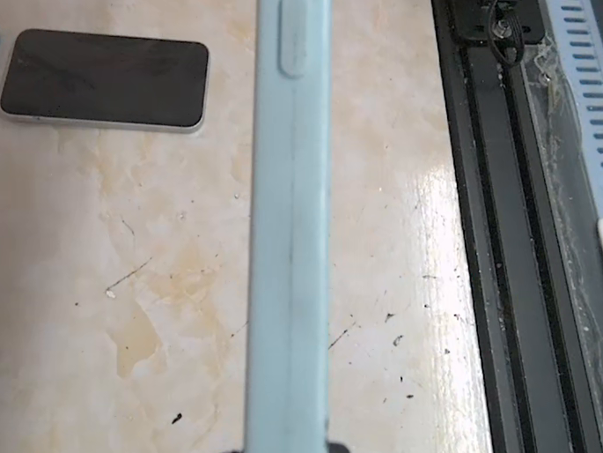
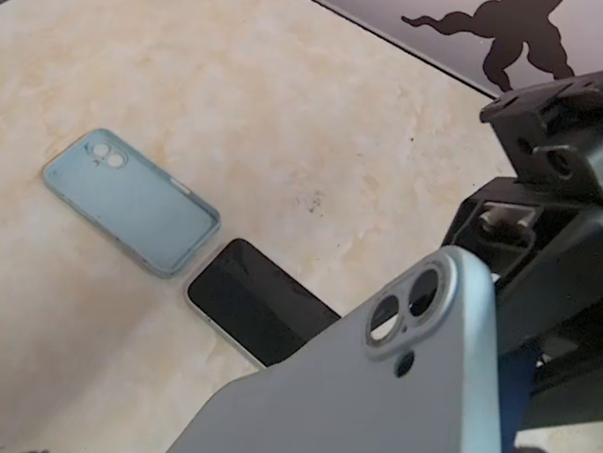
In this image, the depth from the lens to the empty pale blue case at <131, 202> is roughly 51.2 centimeters.
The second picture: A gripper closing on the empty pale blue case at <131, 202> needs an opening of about 7.6 centimeters.
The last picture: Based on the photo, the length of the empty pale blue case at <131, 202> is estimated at 15.3 centimeters.
